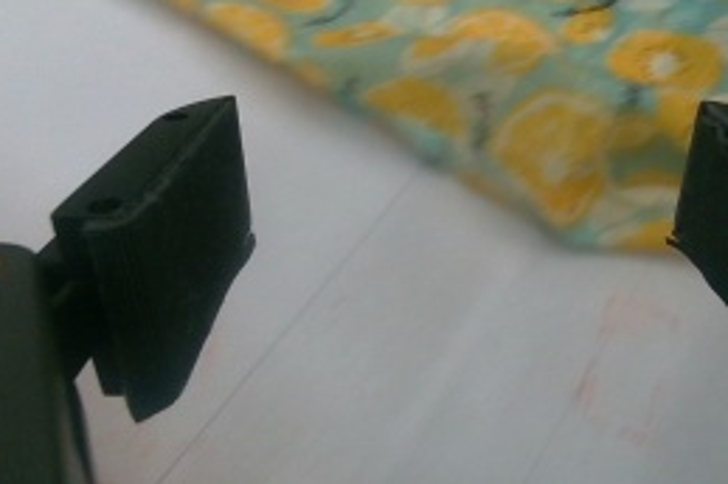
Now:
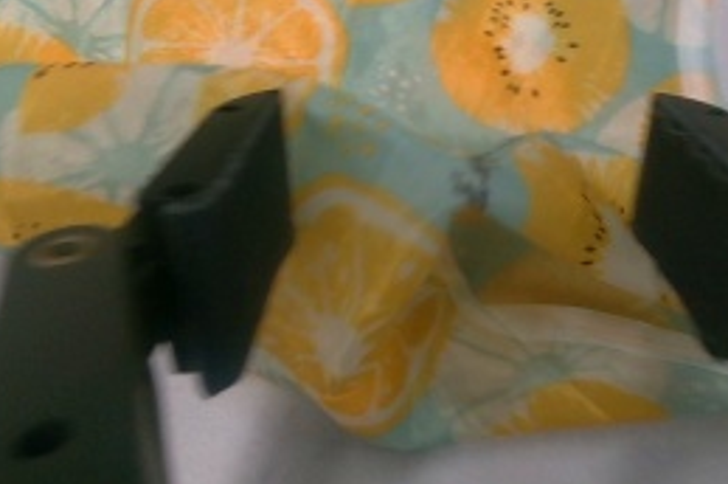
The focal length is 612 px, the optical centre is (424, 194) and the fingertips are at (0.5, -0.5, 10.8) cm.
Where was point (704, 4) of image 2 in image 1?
out of view
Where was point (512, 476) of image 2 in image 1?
[626, 273]
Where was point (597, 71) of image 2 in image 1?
[701, 78]
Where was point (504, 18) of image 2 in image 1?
[649, 54]
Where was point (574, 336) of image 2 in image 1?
[665, 203]
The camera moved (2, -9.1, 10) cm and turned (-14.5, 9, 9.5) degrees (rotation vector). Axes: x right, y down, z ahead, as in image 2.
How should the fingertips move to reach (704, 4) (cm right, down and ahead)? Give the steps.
Match in image 1: out of view, so can't triangulate
Depth by eye ≈ 14.2 cm
Right of the camera = (x − centre x) × depth ÷ focal length = (704 − 424) × 14.2 ÷ 612 = 6.5 cm
Down from the camera = (y − centre y) × depth ÷ focal length = (4 − 194) × 14.2 ÷ 612 = -4.4 cm
Offset = (right, down, depth) − fingertips = (6.5, -4.4, 14.2) − (0.5, -0.5, 10.8) = (6.0, -3.9, 3.4) cm
Would the fingertips close on that exact spot? no
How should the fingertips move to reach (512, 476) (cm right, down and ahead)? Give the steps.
Match in image 1: (626, 273)
Lens distortion: small
Corrected for the turn = (626, 273) rotated by (14.5, -9, -9.5) degrees = (522, 92)
Disparity in y = 92 − 476 = -384 px
Pixels from centre = 92 − 194 = -102 px
Depth = (focal length × move down − pixels from centre × move ahead) ÷ disparity = (612 × (-9.1) − (-102) × 10) ÷ (-384) = (-5569.2 − (-1020)) ÷ (-384) = -4549.2 ÷ (-384) = 11.8 cm
Right of the camera = (x − centre x) × depth ÷ focal length = (512 − 424) × 11.8 ÷ 612 = 1.7 cm
Down from the camera = (y − centre y) × depth ÷ focal length = (476 − 194) × 11.8 ÷ 612 = 5.4 cm
Offset = (right, down, depth) − fingertips = (1.7, 5.4, 11.8) − (0.5, -0.5, 10.8) = (1.2, 5.9, 1.0) cm
Would the fingertips close on that exact spot? no
